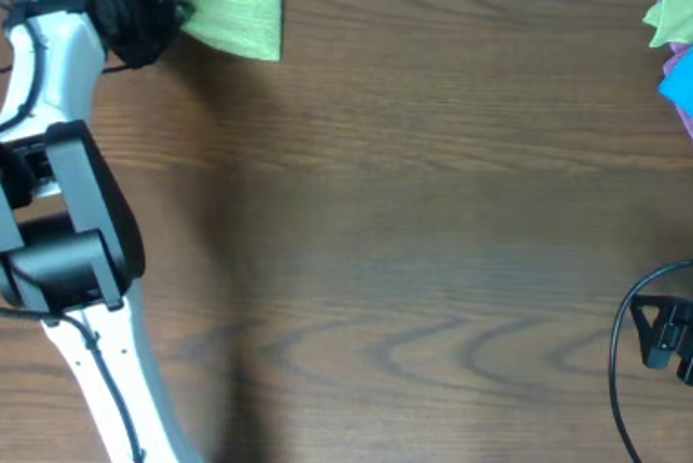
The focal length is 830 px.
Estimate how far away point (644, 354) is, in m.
0.720
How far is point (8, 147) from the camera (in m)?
0.582
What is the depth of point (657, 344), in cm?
70.3
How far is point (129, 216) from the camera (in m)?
0.635
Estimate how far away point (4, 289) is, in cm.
58.7
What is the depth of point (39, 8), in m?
0.720
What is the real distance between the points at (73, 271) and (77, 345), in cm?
6.0
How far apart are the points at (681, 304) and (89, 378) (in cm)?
47.2
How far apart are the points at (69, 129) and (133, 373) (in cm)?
18.9
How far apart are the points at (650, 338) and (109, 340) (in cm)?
44.7
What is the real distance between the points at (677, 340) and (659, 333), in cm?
1.7
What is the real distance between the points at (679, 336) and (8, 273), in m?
0.524
